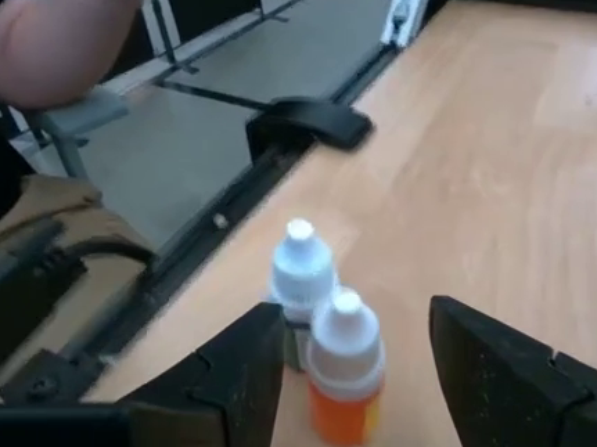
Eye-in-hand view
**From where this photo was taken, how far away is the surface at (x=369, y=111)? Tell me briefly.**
239 mm from the camera.

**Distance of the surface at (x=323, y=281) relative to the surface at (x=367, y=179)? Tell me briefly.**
About 98 mm, straight-line.

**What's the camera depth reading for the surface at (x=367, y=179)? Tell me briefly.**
195 mm from the camera.

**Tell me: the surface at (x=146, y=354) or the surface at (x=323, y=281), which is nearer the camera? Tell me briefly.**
The surface at (x=323, y=281) is nearer the lens.

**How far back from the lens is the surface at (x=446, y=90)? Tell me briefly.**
251 mm.

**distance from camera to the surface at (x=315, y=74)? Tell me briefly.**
It's roughly 2203 mm from the lens.

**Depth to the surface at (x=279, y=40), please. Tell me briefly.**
2557 mm from the camera.

